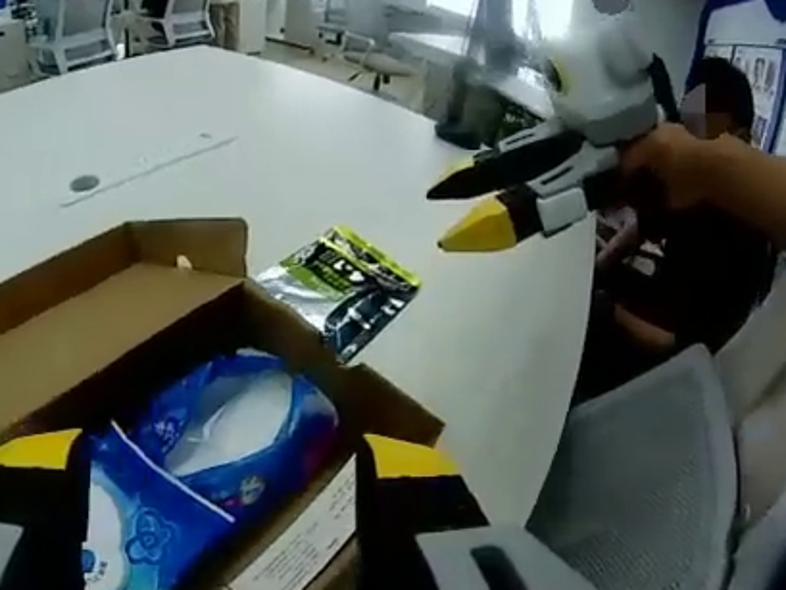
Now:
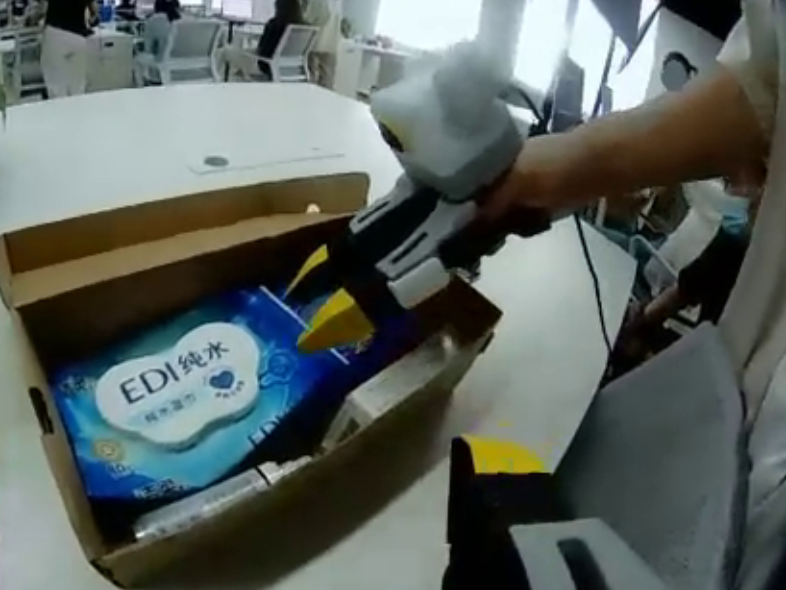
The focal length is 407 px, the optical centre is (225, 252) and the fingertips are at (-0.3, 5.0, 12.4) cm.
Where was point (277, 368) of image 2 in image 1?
[146, 536]
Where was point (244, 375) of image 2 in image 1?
[107, 553]
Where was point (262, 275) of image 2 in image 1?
[113, 404]
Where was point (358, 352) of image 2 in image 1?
[245, 503]
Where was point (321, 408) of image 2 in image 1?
[203, 587]
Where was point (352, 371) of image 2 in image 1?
[239, 533]
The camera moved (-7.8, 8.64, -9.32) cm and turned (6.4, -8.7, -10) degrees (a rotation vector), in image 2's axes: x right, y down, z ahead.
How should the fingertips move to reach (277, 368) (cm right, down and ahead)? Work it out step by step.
In image 1: (146, 536)
Lens distortion: too large to triangulate
Depth by eye ~ 25.2 cm
Right of the camera ~ 3.4 cm
Down from the camera ~ 7.4 cm
Offset = (right, down, depth) - fingertips = (3.4, 7.4, 25.2) - (-0.3, 5.0, 12.4) = (3.7, 2.4, 12.8) cm
Is that point where the fingertips would close? no
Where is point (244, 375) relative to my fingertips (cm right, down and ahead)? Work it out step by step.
In image 1: (107, 553)
Lens distortion: too large to triangulate
Depth by eye ~ 24.6 cm
Right of the camera ~ 1.2 cm
Down from the camera ~ 7.6 cm
Offset = (right, down, depth) - fingertips = (1.2, 7.6, 24.6) - (-0.3, 5.0, 12.4) = (1.5, 2.6, 12.2) cm
Is that point where the fingertips would close? no
